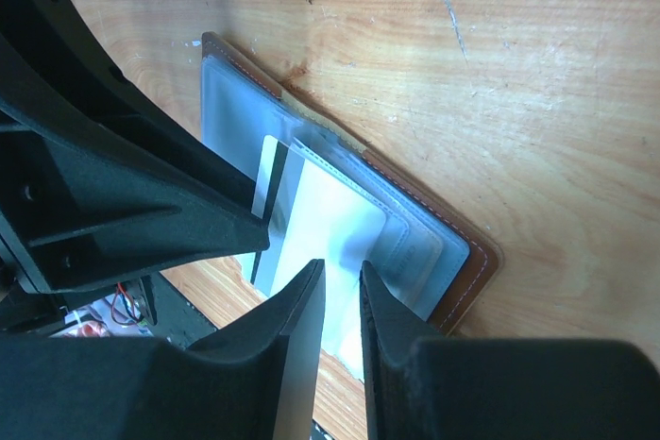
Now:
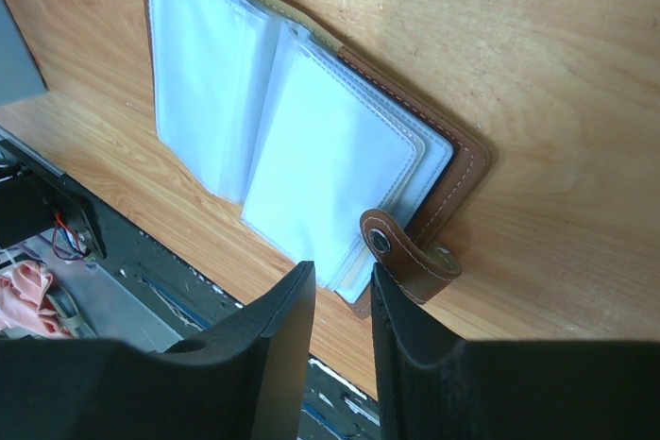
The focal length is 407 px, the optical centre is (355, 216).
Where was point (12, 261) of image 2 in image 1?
[78, 320]
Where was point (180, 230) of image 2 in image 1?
[222, 305]
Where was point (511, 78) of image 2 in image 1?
[514, 185]
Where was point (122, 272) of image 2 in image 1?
[168, 340]
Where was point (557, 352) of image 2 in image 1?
on the gripper
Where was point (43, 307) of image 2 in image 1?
hidden
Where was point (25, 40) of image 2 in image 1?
hidden
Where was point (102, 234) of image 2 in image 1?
[154, 302]
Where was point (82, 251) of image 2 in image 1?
[136, 317]
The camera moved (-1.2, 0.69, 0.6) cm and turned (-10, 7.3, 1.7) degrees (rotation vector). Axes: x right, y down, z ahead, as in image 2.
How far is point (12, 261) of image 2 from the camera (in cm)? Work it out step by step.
Same point in image 1: (78, 320)
Lens distortion: small
Without the rotation = (78, 320) rotated by (10, -7.3, -1.7) degrees = (8, 263)
Disparity in x = 8 - 12 = -4 px, too small to triangulate
Depth: about 71.3 cm
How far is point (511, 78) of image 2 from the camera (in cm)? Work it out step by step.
Same point in image 1: (514, 185)
Lens distortion: small
Without the rotation = (514, 185) rotated by (10, -7.3, -1.7) degrees = (458, 111)
Disparity in x = 458 - 511 = -53 px
Pixels from centre = 458 - 355 = 103 px
Depth = (focal length * move right - pixels from centre * move ahead) / disparity = (407 * (-1.2) - 103 * 0.6) / (-53) = (-488.4 - 61.8) / (-53) = -550.2 / (-53) = 10.4 cm
